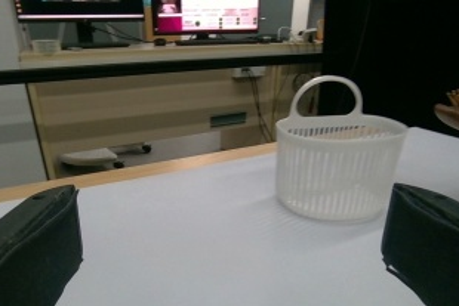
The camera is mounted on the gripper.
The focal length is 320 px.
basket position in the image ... 339,167
